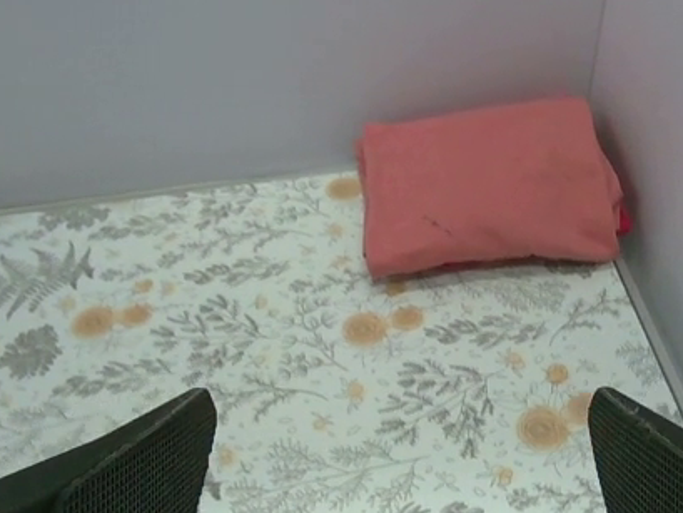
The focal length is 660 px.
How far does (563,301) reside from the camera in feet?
1.913

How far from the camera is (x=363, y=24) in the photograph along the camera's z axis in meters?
0.675

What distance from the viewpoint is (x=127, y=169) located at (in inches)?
30.79

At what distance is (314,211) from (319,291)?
0.389 ft

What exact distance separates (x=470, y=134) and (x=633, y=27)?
0.591 ft

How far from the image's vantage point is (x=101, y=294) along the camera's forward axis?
67.2 cm

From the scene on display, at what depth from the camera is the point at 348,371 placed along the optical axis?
563 millimetres

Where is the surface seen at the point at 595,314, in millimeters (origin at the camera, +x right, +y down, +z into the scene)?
(227, 52, 567)

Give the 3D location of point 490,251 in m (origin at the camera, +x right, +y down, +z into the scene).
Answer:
(0.138, -0.004, 0.600)

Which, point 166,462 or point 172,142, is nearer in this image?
point 166,462

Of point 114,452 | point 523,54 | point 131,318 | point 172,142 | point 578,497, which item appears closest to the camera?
point 114,452

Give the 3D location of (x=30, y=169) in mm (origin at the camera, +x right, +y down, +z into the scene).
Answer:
(-345, -95, 778)

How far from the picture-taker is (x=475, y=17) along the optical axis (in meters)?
0.673

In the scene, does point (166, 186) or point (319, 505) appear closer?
point (319, 505)

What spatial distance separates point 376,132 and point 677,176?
31.2 centimetres

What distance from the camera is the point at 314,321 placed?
609mm

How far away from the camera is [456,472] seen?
482 millimetres

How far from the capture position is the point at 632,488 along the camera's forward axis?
113 mm

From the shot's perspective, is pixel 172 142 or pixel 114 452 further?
pixel 172 142

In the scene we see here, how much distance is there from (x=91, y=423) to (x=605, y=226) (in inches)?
19.26

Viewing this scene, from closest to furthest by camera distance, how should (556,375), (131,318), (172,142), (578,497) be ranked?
(578,497) → (556,375) → (131,318) → (172,142)

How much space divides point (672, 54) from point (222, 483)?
1.634ft

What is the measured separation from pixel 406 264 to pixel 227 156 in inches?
11.14
